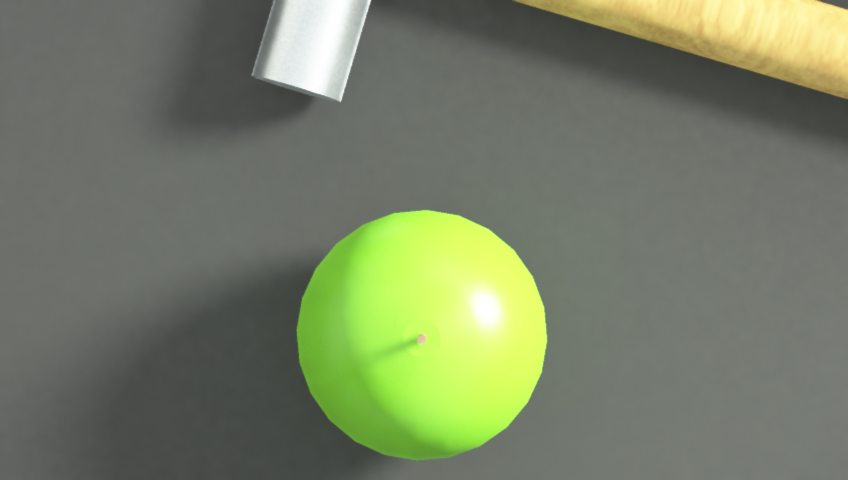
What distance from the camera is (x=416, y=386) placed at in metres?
0.709

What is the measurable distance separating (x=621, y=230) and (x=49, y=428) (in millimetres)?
179

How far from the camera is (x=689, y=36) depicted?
75.2 centimetres

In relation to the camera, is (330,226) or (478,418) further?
(330,226)

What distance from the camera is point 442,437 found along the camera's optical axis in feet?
2.359

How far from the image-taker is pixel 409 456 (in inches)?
28.79

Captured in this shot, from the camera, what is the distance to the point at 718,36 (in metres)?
0.750

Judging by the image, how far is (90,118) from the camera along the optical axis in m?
0.773

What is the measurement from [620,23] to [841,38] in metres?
0.063

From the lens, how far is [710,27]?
29.49 inches

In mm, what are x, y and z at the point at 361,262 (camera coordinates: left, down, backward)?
(17, 6, -717)

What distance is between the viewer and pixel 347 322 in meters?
0.713

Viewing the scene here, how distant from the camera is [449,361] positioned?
2.324 ft

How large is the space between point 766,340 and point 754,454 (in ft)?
0.111

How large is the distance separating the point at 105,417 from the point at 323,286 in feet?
0.300

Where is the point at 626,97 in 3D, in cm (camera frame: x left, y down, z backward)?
(-6.0, -4.2, -77.3)

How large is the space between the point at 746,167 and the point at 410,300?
124mm

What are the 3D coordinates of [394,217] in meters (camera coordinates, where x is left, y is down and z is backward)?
(0.008, -0.006, -0.731)

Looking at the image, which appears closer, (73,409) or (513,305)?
(513,305)

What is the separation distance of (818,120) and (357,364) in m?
0.164
